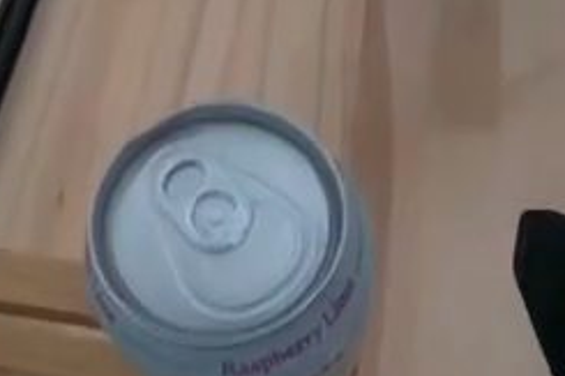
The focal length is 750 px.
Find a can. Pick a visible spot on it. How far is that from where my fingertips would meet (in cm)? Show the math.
Where the fingertips would meet: at (269, 250), depth ≈ 11.0 cm
Can: at (229, 227), depth ≈ 15.2 cm
Forward = object depth - fingertip depth = 15.2 - 11.0 = 4.2 cm
Right of the fingertips ≈ -0.4 cm
Down from the fingertips ≈ 0.3 cm
Straight-line distance = sqrt(forward^2 + right^2 + down^2) = sqrt(4.2^2 + (-0.4)^2 + 0.3^2) = 4.2 cm
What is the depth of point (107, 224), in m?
0.16
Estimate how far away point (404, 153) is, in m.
0.47
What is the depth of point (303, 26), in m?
0.53
